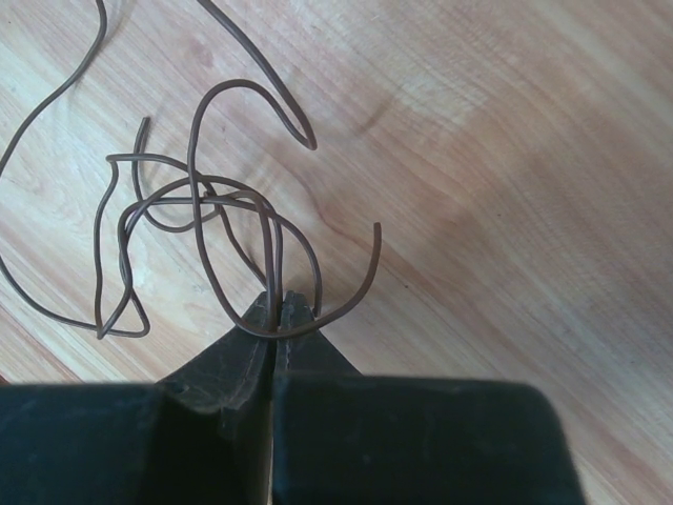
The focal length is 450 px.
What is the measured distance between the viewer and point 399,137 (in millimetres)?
117

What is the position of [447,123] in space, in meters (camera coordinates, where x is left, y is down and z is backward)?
(-0.027, -0.031, -0.112)

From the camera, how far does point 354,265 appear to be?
0.140 metres

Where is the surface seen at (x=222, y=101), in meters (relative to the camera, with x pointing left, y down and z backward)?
(0.034, -0.044, -0.129)

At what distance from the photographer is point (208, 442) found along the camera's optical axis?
0.047 meters

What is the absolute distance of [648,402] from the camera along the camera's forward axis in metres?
0.128

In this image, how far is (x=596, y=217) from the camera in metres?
0.111

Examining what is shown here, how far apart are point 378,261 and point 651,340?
0.071 meters

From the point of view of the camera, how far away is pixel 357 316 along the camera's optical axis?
0.148 meters

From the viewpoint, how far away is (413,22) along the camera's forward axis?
10.4cm

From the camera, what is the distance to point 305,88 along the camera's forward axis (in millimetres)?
119

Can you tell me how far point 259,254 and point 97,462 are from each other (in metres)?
0.121

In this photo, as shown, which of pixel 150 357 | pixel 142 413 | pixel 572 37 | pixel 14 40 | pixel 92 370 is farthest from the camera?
pixel 92 370

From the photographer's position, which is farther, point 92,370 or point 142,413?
point 92,370

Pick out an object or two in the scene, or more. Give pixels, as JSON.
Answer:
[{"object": "dark wire", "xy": [116, 242]}]

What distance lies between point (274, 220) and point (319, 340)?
0.164 feet

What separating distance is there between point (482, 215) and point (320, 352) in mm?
58

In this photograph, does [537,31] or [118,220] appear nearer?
[537,31]
